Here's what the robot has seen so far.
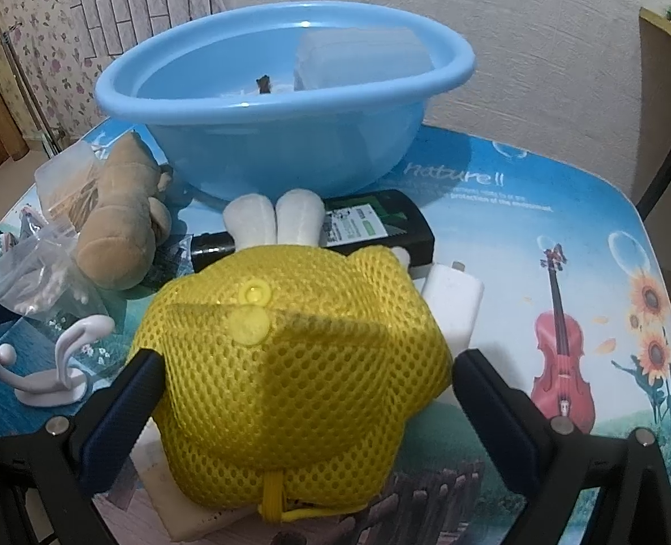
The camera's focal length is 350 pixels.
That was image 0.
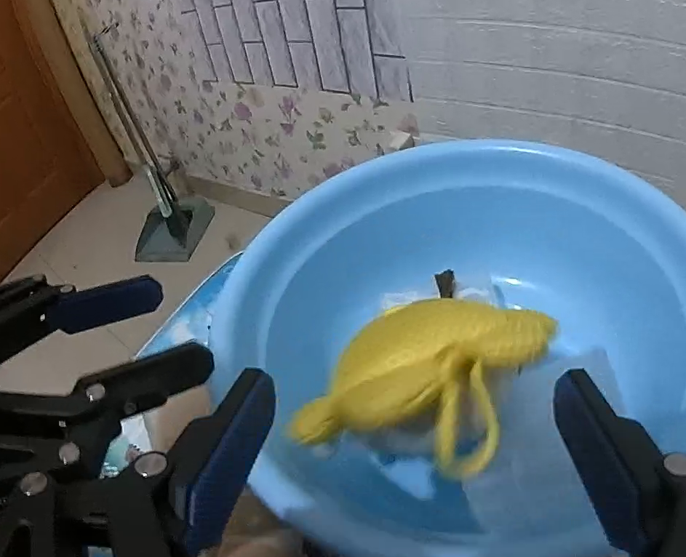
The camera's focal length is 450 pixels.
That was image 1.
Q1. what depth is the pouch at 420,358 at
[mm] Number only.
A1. 160

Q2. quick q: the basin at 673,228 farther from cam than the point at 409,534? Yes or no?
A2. Yes.

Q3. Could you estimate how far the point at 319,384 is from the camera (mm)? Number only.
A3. 259

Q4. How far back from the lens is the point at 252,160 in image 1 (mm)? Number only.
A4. 1256

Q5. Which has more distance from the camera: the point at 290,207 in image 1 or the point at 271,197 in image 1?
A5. point at 271,197 in image 1

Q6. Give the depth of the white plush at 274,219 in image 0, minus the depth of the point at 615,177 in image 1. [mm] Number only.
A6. -71

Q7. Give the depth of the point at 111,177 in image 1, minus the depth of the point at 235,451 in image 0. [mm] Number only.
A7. 1810

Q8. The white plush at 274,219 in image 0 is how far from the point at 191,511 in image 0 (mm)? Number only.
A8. 125

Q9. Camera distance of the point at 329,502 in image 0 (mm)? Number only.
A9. 90

